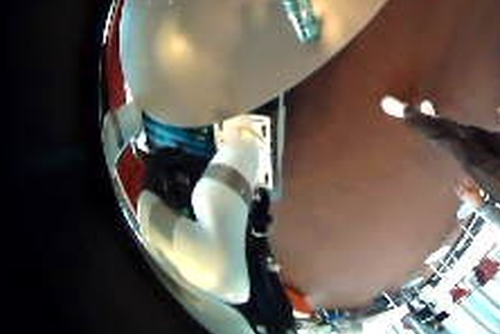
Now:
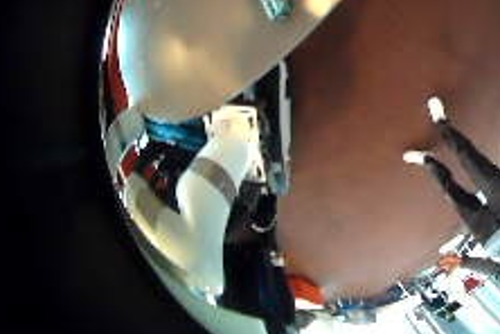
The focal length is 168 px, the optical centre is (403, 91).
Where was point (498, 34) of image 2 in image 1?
[486, 51]
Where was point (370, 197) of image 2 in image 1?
[359, 206]
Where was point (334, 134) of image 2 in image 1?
[327, 142]
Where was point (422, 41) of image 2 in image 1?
[415, 56]
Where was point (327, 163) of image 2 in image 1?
[318, 171]
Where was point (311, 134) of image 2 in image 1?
[304, 141]
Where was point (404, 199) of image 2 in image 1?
[392, 208]
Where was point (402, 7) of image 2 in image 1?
[397, 23]
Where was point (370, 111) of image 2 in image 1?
[363, 121]
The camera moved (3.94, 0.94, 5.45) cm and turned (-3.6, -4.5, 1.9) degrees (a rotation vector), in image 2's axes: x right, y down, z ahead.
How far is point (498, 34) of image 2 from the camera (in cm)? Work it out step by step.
In image 1: (486, 51)
Lens distortion: too large to triangulate
Estimated depth ≈ 148.2 cm
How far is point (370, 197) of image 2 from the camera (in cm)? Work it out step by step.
In image 1: (359, 206)
Lens distortion: too large to triangulate
Estimated depth ≈ 133.6 cm
